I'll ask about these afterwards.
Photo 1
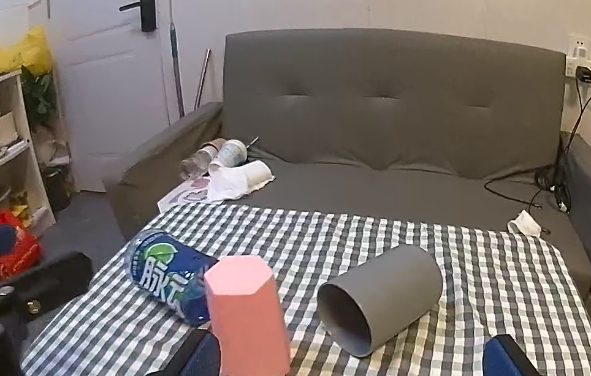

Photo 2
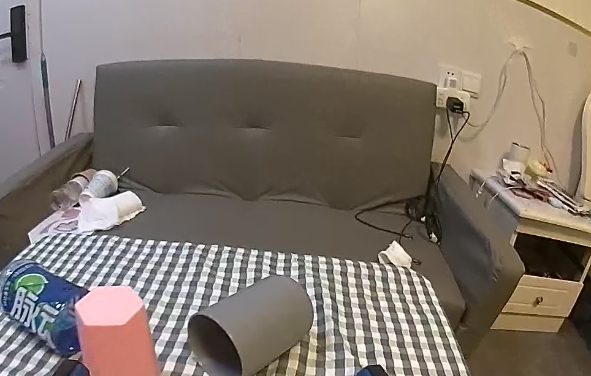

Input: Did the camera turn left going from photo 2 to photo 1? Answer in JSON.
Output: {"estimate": "yes"}
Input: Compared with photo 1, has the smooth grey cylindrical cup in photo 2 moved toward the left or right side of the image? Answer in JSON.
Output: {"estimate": "left"}
